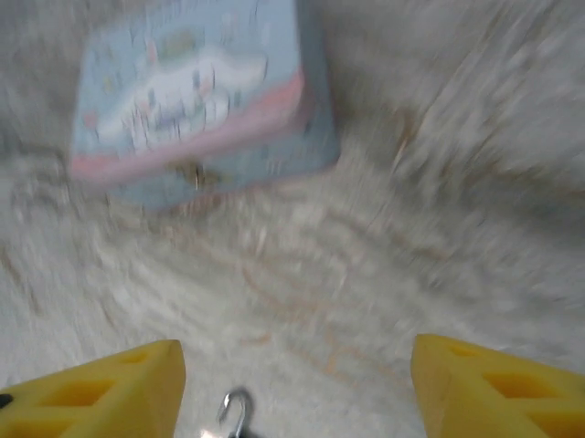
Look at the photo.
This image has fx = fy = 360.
**Question:** Looking at this photo, what's the depth of the spot at pixel (x=304, y=230) (centimetres)? No need to be exact. Leave out the unit.
**Answer:** 24

**Question:** Depth to the spot at pixel (x=447, y=119), please. Give it in centimetres. No need to be exact. Leave out the unit.
**Answer:** 22

**Question:** Distance of the spot at pixel (x=182, y=241) from the lens (centimetres)? No need to be exact. Leave out the unit.
**Answer:** 28

